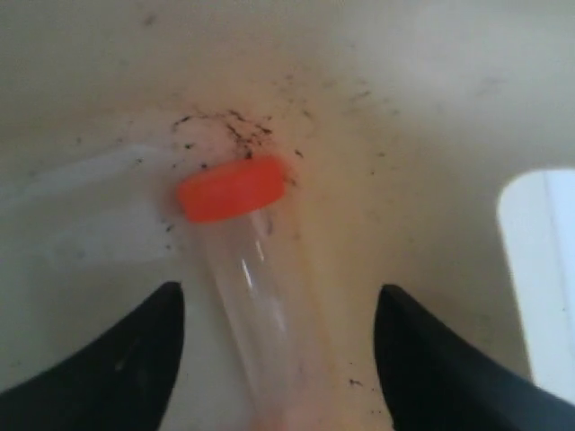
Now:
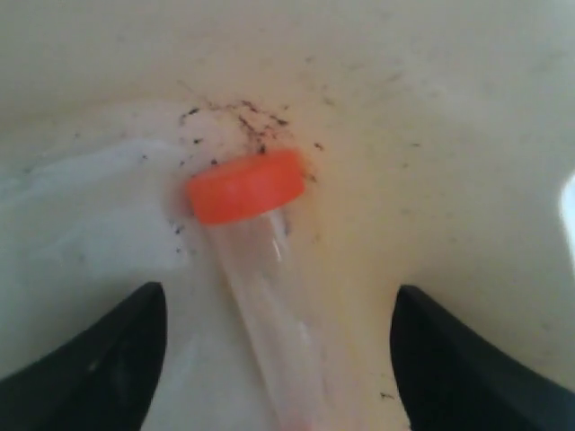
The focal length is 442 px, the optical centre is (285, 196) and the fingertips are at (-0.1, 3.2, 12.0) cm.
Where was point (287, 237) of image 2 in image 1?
[269, 236]
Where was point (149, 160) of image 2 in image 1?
[144, 163]
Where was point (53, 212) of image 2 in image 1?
[55, 211]
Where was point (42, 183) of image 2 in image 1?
[44, 186]
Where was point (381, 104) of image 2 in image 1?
[350, 119]
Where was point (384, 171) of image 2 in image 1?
[354, 177]
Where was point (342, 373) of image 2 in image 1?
[317, 363]
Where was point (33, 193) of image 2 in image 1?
[35, 195]
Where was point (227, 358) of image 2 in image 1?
[211, 348]
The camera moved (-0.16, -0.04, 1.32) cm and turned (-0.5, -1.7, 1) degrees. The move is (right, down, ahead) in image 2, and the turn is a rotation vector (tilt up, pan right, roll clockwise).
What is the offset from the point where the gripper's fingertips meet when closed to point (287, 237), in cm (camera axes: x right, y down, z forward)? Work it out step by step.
In image 1: (269, 236)
Lens distortion: small
Corrected for the turn = (269, 236) rotated by (0.5, 1.7, -1) degrees = (283, 232)
Shift in y = 232 − 237 = -5 px, too small to triangulate
Estimated depth ≈ 15.0 cm
Right of the camera = (x − centre x) × depth / focal length = (287 − 285) × 15.0 / 442 = 0.1 cm
Down from the camera = (y − centre y) × depth / focal length = (237 − 196) × 15.0 / 442 = 1.4 cm
Offset = (right, down, depth) − fingertips = (0.1, 1.4, 15.0) − (-0.1, 3.2, 12.0) = (0.2, -1.8, 3.0) cm
Would closing now pinch that exact spot? no
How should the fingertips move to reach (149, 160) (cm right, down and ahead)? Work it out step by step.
In image 1: (144, 163)
Lens distortion: small
Corrected for the turn = (144, 163) rotated by (0.5, 1.7, -1) degrees = (158, 162)
Shift in x = 158 − 149 = 9 px, too small to triangulate
Estimated depth ≈ 12.9 cm
Right of the camera = (x − centre x) × depth / focal length = (149 − 285) × 12.9 / 442 = -4.0 cm
Down from the camera = (y − centre y) × depth / focal length = (160 − 196) × 12.9 / 442 = -1.1 cm
Offset = (right, down, depth) − fingertips = (-4.0, -1.1, 12.9) − (-0.1, 3.2, 12.0) = (-3.9, -4.3, 0.9) cm
Would closing now pinch that exact spot? no
